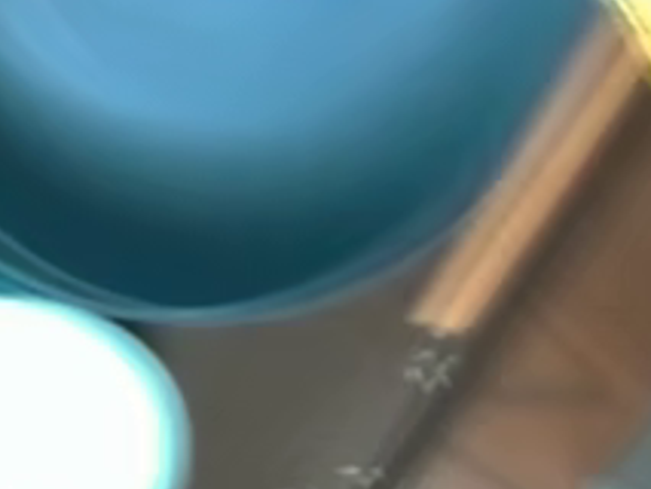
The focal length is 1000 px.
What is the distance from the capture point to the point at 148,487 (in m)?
0.283

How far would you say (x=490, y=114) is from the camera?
29.2 centimetres

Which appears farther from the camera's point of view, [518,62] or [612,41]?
[612,41]

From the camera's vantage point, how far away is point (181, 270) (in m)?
0.267

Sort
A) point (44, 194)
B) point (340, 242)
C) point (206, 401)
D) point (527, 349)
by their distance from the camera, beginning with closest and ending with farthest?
point (44, 194) → point (340, 242) → point (206, 401) → point (527, 349)

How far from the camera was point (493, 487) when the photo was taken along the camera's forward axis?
1.459 ft

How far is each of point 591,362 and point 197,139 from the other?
0.758 ft

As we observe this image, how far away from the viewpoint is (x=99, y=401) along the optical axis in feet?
0.922

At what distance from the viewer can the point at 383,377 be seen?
377 mm

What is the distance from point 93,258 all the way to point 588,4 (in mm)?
150

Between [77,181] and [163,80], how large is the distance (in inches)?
1.50

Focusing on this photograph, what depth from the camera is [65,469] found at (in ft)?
0.983

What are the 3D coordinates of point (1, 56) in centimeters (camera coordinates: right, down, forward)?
(-8.2, -4.7, 25.6)

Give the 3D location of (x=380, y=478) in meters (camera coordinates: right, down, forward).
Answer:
(0.022, 0.096, 0.402)

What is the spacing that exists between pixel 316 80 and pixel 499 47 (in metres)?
0.054

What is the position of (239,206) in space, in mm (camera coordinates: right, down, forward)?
(-25, -10, 289)

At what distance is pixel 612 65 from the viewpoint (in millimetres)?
365

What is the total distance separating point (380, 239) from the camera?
0.933ft

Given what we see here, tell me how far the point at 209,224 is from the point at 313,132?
44 mm

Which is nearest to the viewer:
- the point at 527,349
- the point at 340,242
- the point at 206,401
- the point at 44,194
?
the point at 44,194

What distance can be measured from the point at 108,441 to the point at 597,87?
213 mm

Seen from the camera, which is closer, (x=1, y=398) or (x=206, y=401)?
(x=1, y=398)

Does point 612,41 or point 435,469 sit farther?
point 435,469
